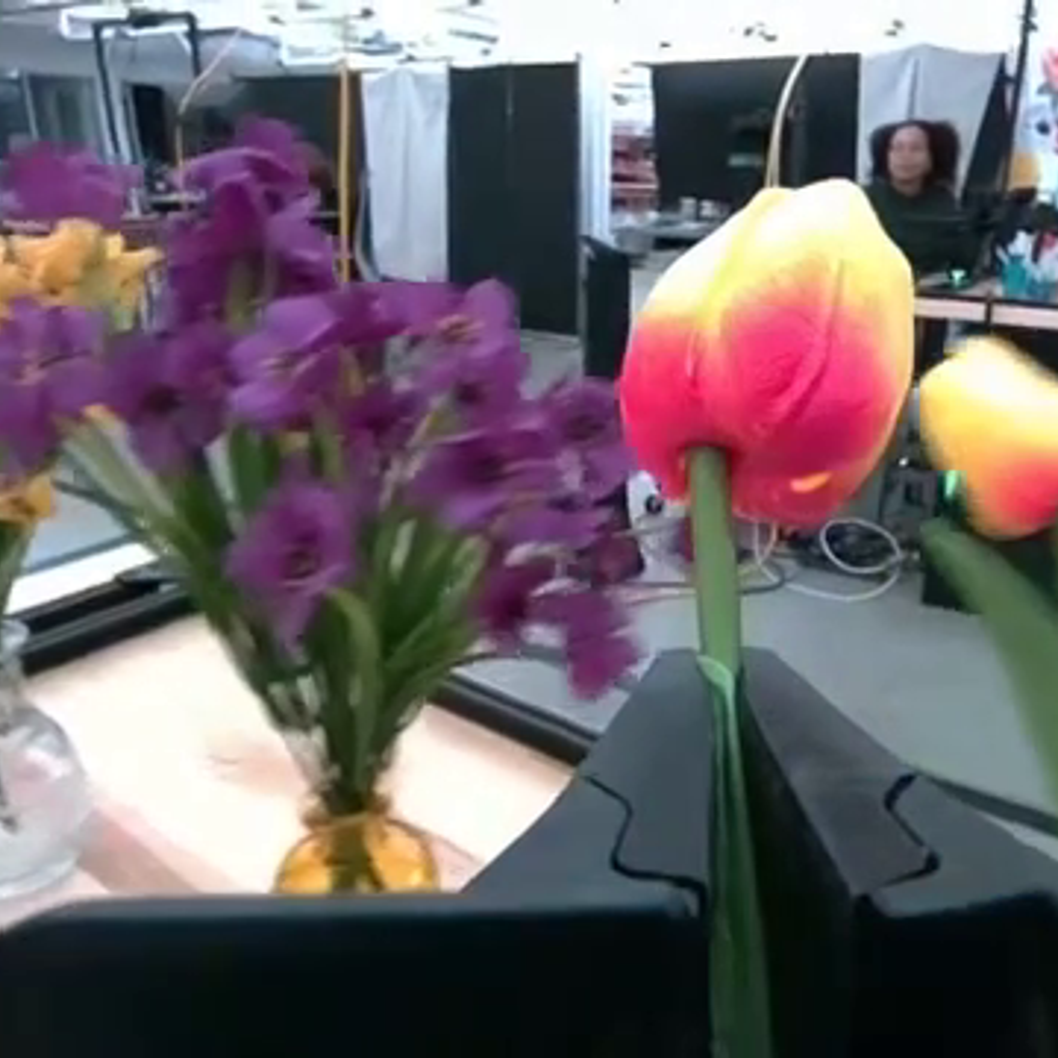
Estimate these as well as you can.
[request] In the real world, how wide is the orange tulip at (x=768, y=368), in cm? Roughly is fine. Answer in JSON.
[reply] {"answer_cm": 3}
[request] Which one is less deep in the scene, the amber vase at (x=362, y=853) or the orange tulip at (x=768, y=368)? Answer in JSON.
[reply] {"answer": "orange tulip"}
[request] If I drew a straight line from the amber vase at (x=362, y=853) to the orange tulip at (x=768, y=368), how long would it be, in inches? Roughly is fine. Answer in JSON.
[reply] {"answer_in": 12}
